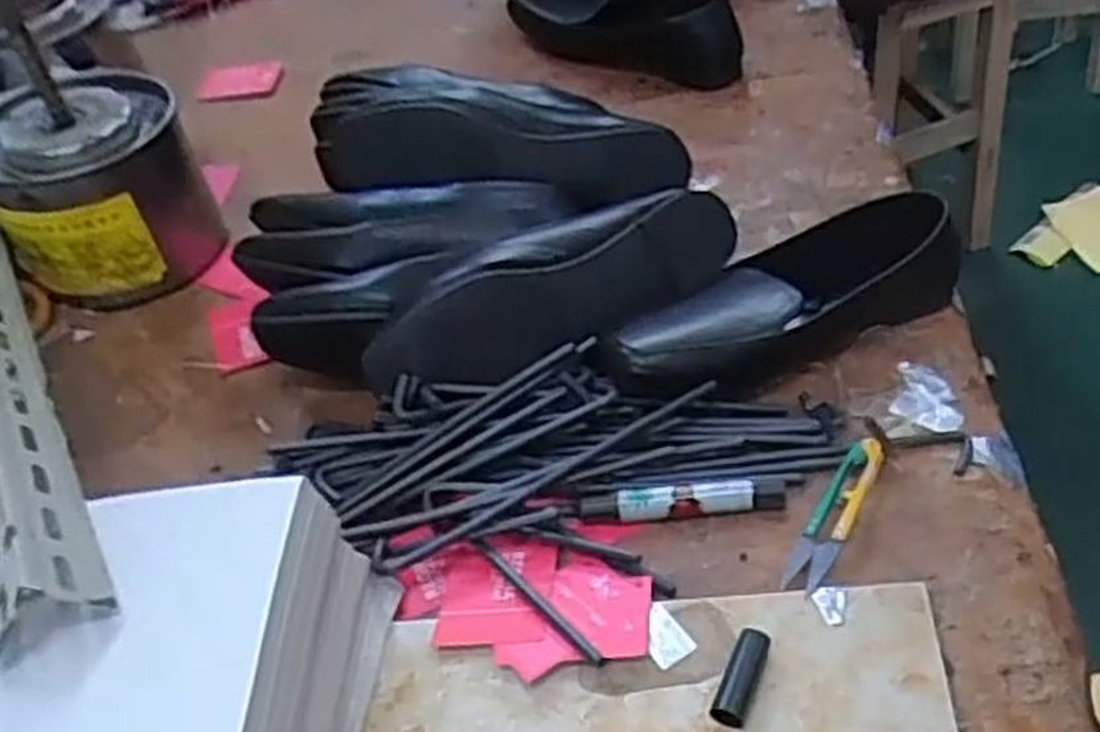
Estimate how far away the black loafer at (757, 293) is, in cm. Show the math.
Endpoints: (609, 373), (957, 232)
Physical span ≈ 22.6 cm
Span in the image = sqrt((957 - 609)^2 + (373 - 232)^2) = 375 px
Focal length ≈ 1020 px
Depth = focal length * physical span / span in the image = 1020 * 22.6 / 375 = 61.5 cm
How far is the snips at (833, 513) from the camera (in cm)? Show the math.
Endpoints: (878, 434), (797, 587)
Physical span ≈ 9.0 cm
Span in the image = sqrt((878 - 797)^2 + (587 - 434)^2) = 173 px
Depth = focal length * physical span / span in the image = 1020 * 9.0 / 173 = 53.1 cm
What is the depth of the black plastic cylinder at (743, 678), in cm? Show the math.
Endpoints: (759, 630), (723, 726)
Physical span ≈ 4.7 cm
Span in the image = sqrt((759 - 723)^2 + (726 - 630)^2) = 103 px
Depth = focal length * physical span / span in the image = 1020 * 4.7 / 103 = 46.5 cm
